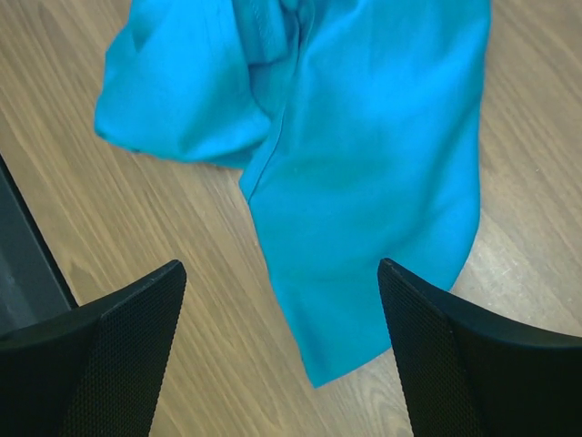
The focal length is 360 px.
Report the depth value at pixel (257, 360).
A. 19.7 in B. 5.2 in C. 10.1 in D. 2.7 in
C
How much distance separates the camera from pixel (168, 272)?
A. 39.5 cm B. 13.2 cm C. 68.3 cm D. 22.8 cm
B
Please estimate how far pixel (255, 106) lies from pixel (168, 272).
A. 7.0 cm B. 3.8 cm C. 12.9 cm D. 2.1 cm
C
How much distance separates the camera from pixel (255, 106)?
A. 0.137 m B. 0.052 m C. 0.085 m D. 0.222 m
D
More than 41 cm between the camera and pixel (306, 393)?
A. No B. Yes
A
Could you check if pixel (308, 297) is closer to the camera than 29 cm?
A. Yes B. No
A
